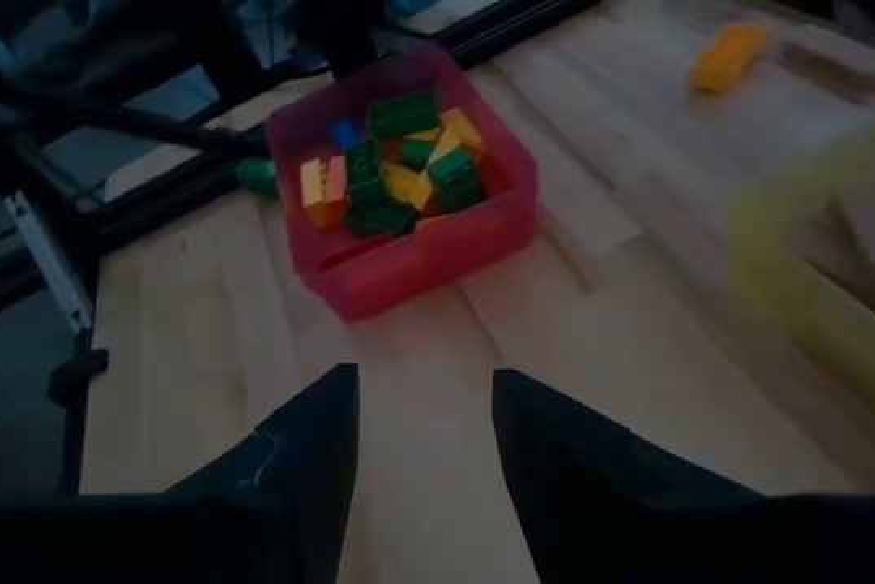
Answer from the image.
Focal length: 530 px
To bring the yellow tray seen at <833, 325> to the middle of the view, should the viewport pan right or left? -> Right.
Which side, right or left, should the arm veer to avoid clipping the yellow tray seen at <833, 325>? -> Left.
